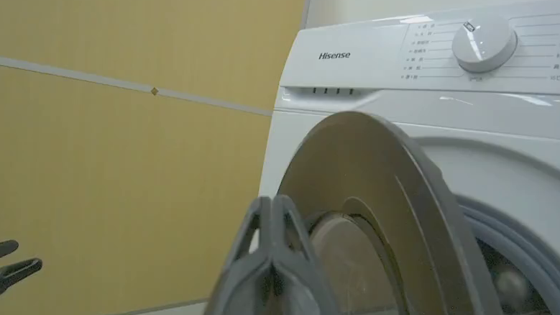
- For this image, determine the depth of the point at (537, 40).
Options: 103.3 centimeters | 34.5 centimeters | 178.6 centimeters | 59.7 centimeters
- 34.5 centimeters
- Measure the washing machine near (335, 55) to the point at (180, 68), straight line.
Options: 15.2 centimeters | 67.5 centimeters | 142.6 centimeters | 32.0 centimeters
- 67.5 centimeters
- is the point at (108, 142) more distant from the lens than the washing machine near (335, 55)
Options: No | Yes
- Yes
